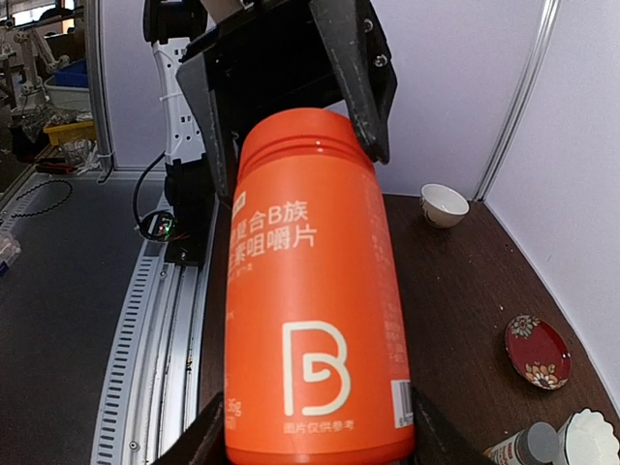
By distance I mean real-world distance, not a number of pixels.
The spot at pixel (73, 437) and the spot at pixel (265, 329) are 40.6 centimeters apart.
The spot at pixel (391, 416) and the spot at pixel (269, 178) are 6.8 centimeters apart.
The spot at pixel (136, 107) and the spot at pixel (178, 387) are 57.8 centimeters apart.
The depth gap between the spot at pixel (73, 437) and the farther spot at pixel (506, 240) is 46.3 centimeters.
